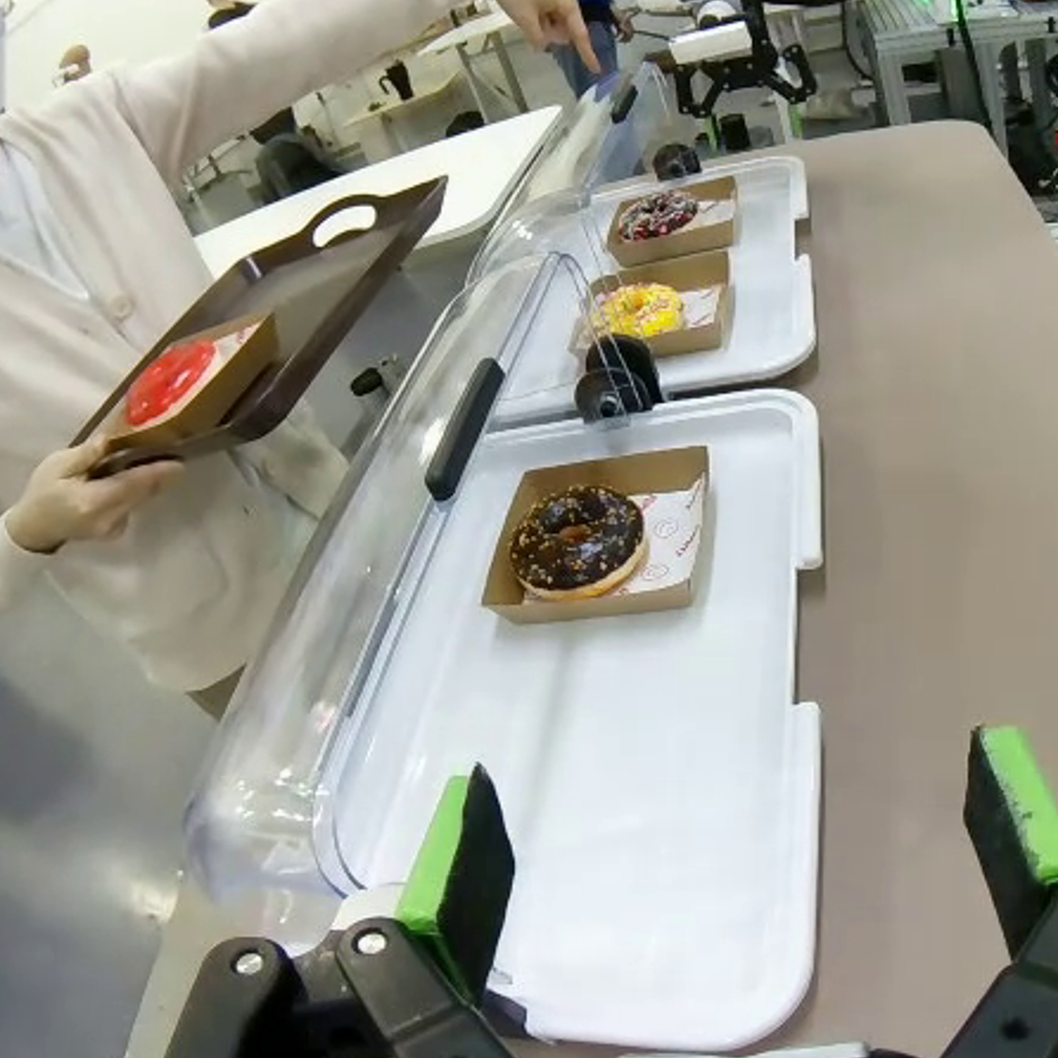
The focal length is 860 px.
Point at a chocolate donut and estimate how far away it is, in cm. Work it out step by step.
Location: (580, 539)
Endpoints: (511, 543), (646, 543)
Apparent size = 646 - 511 = 135 px
Actual size ≈ 9.2 cm
Depth = focal length · actual size / apparent size = 860 · 9.2 / 135 = 58.6 cm
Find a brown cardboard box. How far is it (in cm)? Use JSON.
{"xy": [660, 470], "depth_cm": 60.6}
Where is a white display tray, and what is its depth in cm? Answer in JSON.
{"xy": [648, 748], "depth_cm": 46.4}
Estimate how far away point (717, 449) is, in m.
0.623
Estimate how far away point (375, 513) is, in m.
0.381
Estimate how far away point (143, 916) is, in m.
1.468
